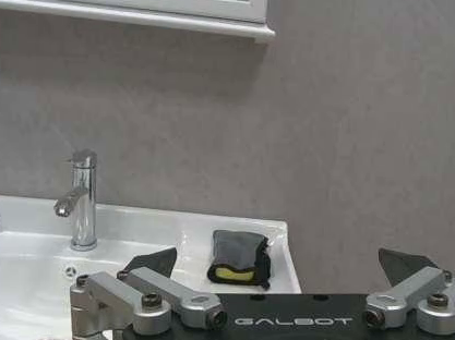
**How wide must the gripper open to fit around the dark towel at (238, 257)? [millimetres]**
Looks like 105 mm.

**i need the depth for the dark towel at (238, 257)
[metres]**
About 0.755 m from the camera.

